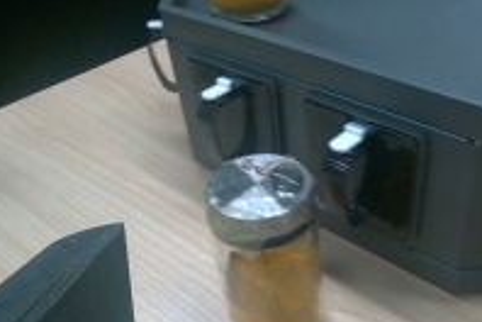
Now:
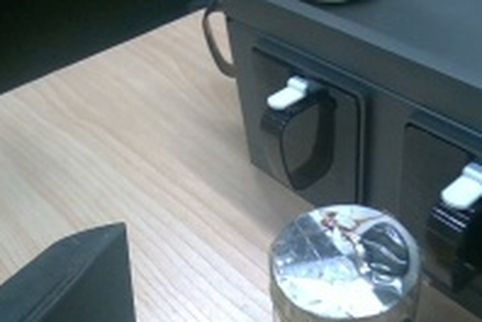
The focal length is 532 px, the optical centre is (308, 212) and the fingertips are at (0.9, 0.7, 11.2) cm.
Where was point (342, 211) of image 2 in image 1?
[257, 157]
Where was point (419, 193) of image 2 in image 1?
[318, 151]
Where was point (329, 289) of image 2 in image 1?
[247, 202]
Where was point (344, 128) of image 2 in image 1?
[261, 110]
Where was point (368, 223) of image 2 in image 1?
[275, 163]
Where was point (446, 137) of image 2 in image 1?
[332, 106]
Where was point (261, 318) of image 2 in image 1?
[207, 272]
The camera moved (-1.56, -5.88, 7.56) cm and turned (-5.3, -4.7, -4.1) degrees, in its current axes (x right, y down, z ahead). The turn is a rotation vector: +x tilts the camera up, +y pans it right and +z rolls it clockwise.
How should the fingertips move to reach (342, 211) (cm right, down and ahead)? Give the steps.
In image 1: (257, 157)
Lens distortion: small
Corrected for the turn = (257, 157) rotated by (5.3, 4.7, 4.1) degrees = (306, 105)
Parallax in y = 105 - 211 = -106 px
Pixels from centre = 105 - 212 = -107 px
Depth = (focal length * move down - pixels from centre * move ahead) / parallax = (532 * (-5.88) - (-107) * 7.56) / (-106) = (-3128.16 - (-808.92)) / (-106) = -2319.24 / (-106) = 21.9 cm
Right of the camera = (x - centre x) * depth / focal length = (342 - 308) * 21.9 / 532 = 1.4 cm
Down from the camera = (y - centre y) * depth / focal length = (211 - 212) * 21.9 / 532 = 0.0 cm
From the fingertips = (right, down, depth) - fingertips = (1.4, 0.0, 21.9) - (0.9, 0.7, 11.2) = (0.5, -0.7, 10.7) cm
Is that point where the fingertips would close? no
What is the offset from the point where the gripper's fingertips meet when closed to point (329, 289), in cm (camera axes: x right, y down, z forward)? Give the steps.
In image 1: (247, 202)
Lens distortion: small
Corrected for the turn = (247, 202) rotated by (5.3, 4.7, 4.1) degrees = (293, 150)
Parallax in y = 150 - 289 = -139 px
Pixels from centre = 150 - 212 = -62 px
Depth = (focal length * move down - pixels from centre * move ahead) / parallax = (532 * (-5.88) - (-62) * 7.56) / (-139) = (-3128.16 - (-468.72)) / (-139) = -2659.44 / (-139) = 19.1 cm
Right of the camera = (x - centre x) * depth / focal length = (329 - 308) * 19.1 / 532 = 0.8 cm
Down from the camera = (y - centre y) * depth / focal length = (289 - 212) * 19.1 / 532 = 2.8 cm
From the fingertips = (right, down, depth) - fingertips = (0.8, 2.8, 19.1) - (0.9, 0.7, 11.2) = (-0.1, 2.1, 7.9) cm
Is that point where the fingertips would close? no
